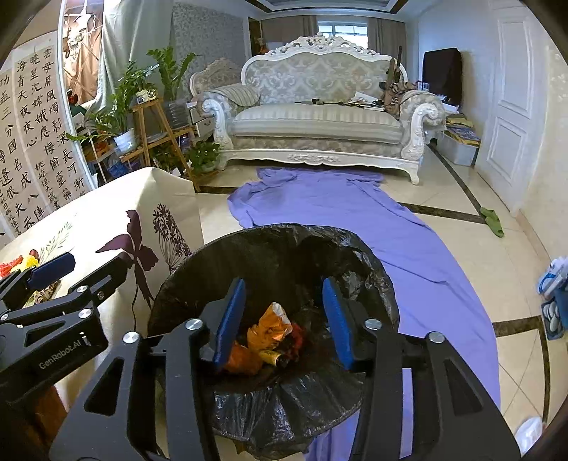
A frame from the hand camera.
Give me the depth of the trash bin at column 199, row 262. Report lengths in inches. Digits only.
11.2
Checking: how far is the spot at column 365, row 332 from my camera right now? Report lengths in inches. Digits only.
2.9
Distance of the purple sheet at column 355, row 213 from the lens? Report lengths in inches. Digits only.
48.0
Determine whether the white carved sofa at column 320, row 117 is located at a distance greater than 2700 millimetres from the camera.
no
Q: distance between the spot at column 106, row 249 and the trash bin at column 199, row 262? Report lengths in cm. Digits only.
13.1
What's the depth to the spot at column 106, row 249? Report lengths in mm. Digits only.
197
